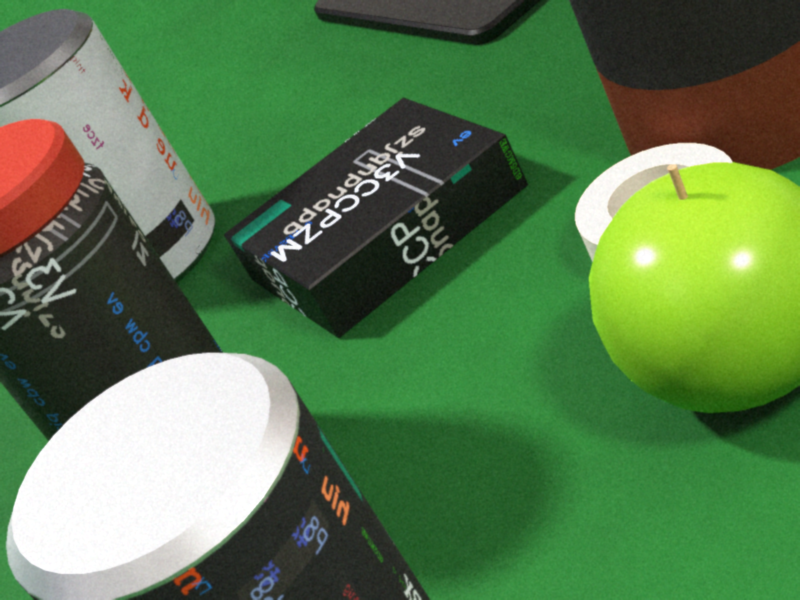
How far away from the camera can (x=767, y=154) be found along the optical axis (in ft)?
1.503

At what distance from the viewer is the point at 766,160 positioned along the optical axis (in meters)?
0.460

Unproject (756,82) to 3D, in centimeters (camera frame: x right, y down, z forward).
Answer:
(11.6, -7.1, 44.2)

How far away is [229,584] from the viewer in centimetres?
25.1

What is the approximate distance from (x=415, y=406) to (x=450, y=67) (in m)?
0.224

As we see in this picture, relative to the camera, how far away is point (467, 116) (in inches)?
22.76

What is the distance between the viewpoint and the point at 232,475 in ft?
0.832

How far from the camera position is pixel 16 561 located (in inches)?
10.43

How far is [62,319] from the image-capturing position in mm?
388

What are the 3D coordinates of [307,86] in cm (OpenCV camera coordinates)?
(-4.5, -10.5, 66.8)

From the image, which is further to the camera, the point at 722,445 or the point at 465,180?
the point at 465,180

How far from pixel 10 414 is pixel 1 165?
0.187m

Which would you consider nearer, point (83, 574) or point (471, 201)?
point (83, 574)

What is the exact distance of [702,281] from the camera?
1.130ft

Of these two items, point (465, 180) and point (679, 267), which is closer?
point (679, 267)

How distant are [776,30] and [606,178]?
2.89 inches

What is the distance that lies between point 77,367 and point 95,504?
138 millimetres

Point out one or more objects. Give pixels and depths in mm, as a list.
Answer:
- box (376, 212): 498 mm
